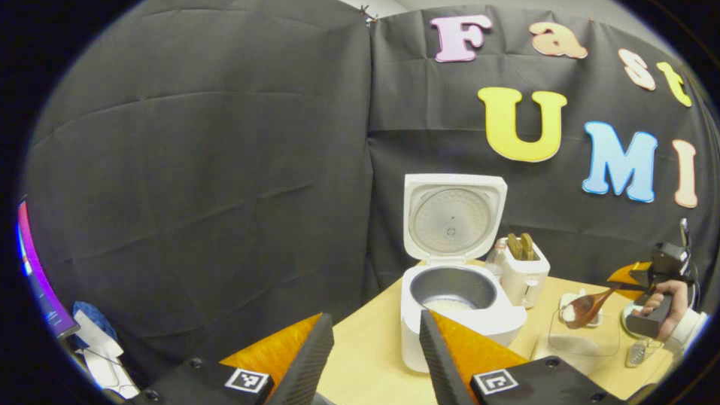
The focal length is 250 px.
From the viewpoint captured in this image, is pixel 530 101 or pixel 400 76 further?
pixel 400 76

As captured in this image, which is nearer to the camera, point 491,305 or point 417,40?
point 491,305

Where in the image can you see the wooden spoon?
[584, 306]

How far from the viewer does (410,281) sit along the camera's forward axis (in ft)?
1.915

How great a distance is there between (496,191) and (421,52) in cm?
93.5

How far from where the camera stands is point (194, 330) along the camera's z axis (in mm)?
577

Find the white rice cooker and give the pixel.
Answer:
(456, 309)

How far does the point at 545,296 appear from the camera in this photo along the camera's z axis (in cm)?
59.2

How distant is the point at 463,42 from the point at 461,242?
1035 mm

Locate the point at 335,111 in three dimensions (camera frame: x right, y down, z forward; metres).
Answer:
(-0.116, -0.460, 0.999)

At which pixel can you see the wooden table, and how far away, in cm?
(369,376), 41.4 cm

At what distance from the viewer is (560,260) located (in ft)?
2.420

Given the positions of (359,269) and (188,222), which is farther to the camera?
(359,269)

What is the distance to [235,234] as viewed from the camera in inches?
28.67

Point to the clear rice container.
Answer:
(576,342)

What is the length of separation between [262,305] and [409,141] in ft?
3.410

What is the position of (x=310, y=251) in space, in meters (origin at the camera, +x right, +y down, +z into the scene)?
(-0.217, 0.236, 1.000)

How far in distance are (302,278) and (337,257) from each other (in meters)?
0.221

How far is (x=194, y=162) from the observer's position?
588 mm

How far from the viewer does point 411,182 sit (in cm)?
57.2

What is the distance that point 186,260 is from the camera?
585mm
